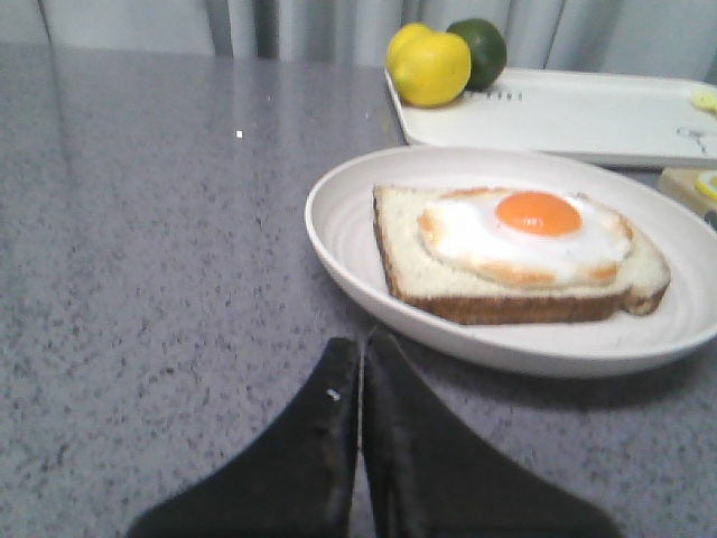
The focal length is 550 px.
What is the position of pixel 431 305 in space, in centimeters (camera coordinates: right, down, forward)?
(3.0, 2.6, 22.9)

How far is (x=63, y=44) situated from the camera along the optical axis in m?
0.668

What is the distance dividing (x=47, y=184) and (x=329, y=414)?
1.039 ft

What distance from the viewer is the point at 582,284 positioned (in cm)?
24.2

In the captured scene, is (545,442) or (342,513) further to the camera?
(545,442)

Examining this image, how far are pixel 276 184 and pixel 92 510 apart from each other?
9.14 inches

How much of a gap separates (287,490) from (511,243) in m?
0.206

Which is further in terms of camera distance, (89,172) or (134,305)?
(89,172)

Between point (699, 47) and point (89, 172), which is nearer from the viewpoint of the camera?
point (89, 172)

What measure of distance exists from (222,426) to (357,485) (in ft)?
0.184

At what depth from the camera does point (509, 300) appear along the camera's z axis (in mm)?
232

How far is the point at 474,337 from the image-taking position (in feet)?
0.616

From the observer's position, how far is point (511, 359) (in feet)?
0.626

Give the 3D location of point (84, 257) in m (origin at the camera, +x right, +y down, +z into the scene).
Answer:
(-0.133, 0.006, 0.267)

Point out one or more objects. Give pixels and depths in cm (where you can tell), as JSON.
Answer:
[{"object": "sandwich", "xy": [515, 252], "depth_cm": 24.7}, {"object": "round white plate", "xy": [359, 270]}]

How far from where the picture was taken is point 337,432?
80mm

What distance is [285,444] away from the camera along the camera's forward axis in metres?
0.075

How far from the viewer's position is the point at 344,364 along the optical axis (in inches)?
4.20
